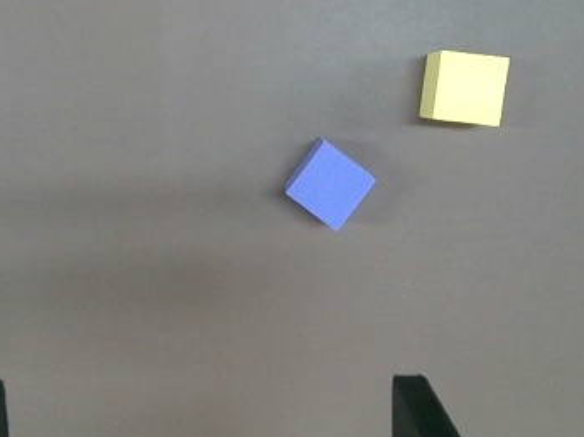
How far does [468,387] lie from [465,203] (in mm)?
192

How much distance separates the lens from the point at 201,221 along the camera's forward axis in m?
0.67

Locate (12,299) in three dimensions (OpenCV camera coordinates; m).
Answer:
(-0.296, 0.085, 0.681)

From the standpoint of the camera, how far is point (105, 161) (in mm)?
653

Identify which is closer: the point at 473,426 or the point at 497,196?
the point at 497,196

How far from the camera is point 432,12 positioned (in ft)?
2.06

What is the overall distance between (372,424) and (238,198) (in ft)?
0.90

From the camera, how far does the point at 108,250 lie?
671 millimetres

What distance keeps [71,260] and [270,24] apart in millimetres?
317

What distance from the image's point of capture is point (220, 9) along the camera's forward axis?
0.62 meters

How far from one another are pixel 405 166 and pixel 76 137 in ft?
1.09

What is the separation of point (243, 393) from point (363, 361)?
0.13 metres

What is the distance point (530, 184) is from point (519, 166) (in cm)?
2.2

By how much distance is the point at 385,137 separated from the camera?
65.2 cm

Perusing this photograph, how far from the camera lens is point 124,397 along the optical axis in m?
0.70

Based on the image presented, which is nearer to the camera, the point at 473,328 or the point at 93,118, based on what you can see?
the point at 93,118

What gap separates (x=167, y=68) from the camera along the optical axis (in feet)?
2.08

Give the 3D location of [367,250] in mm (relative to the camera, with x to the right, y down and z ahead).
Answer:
(75, 31, 674)

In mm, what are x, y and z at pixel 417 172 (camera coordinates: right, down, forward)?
(124, -47, 659)

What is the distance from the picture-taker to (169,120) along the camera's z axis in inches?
25.40
